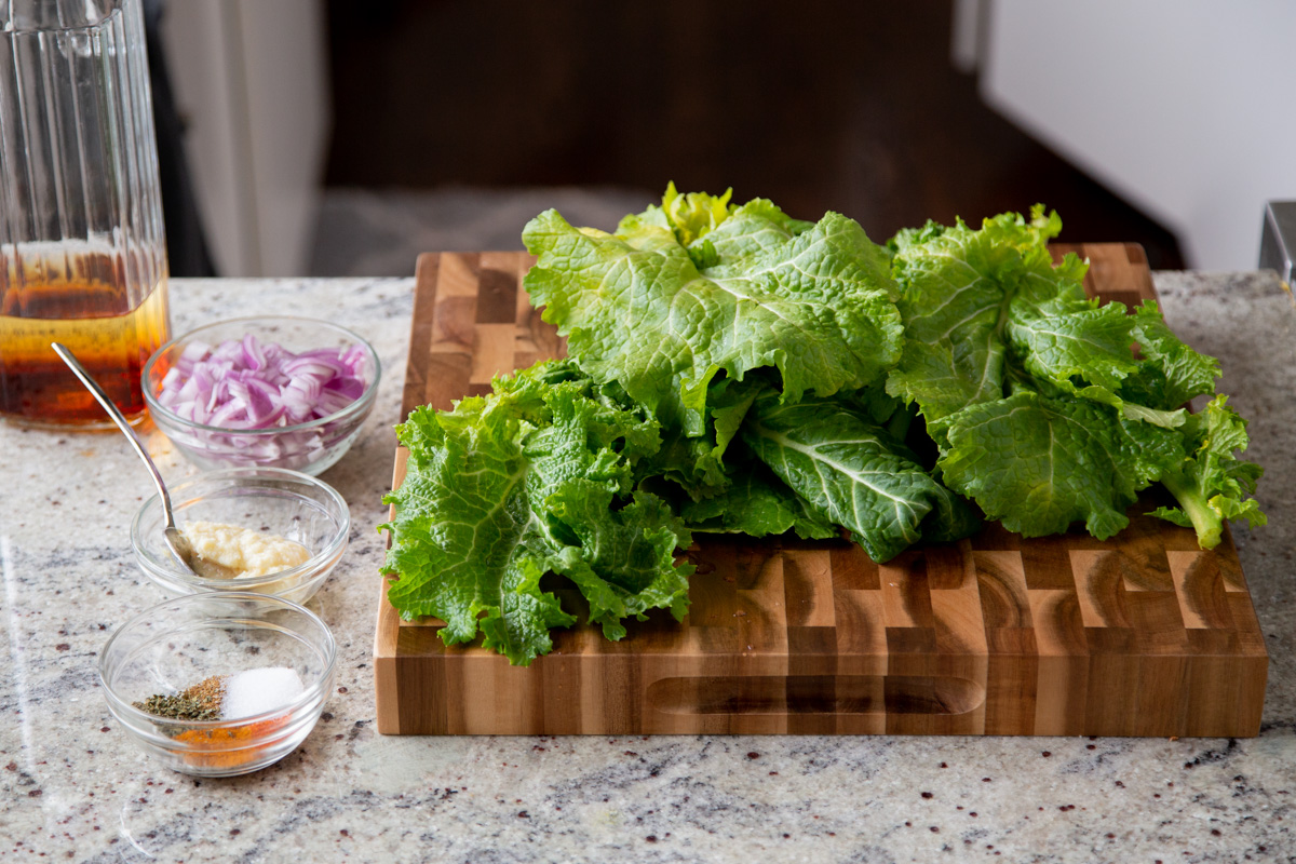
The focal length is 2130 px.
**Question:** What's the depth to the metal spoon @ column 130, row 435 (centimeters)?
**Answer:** 87.5

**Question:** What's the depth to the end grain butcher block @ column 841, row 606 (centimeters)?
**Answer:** 80.1

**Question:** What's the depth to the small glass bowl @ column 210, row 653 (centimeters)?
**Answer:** 81.7

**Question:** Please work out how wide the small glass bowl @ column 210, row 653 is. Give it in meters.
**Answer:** 0.087

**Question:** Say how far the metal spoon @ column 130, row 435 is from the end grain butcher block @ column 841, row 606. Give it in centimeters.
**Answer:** 30.2

